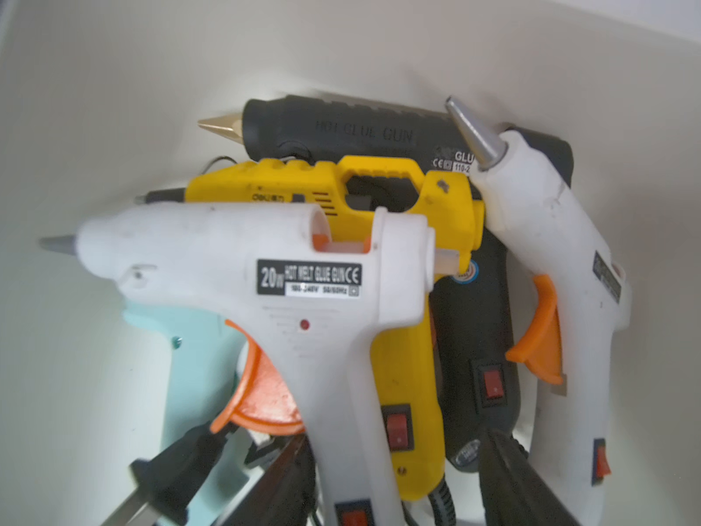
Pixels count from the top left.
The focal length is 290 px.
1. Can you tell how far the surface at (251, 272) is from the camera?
Close to 3.2in.
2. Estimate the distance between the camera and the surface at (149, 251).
The surface at (149, 251) sits about 3.4in away.
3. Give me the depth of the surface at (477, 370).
Around 4.9in.
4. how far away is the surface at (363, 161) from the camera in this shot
4.7in or so.
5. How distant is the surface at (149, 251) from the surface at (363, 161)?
I'd say 3.1in.
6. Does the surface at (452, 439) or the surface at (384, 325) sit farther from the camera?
The farther one is the surface at (452, 439).
